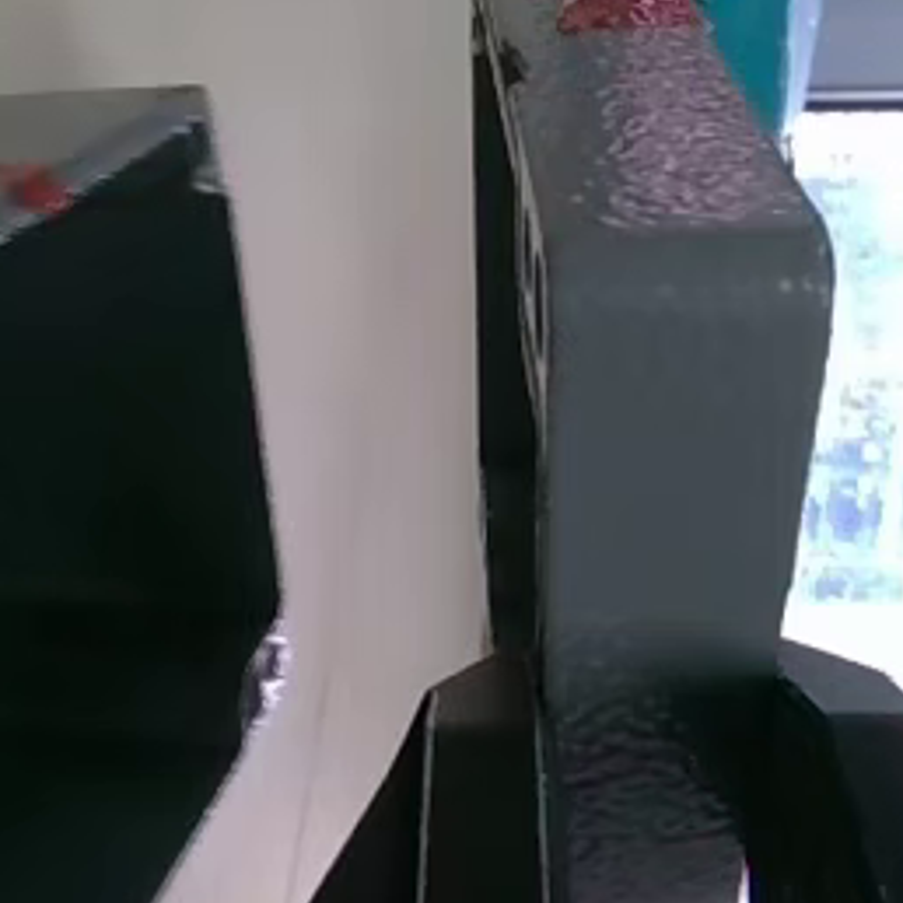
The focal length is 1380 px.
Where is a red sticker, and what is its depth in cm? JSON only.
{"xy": [600, 8], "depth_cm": 10.7}
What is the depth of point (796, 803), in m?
0.083
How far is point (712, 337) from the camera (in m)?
0.074
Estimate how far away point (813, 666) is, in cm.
8.8
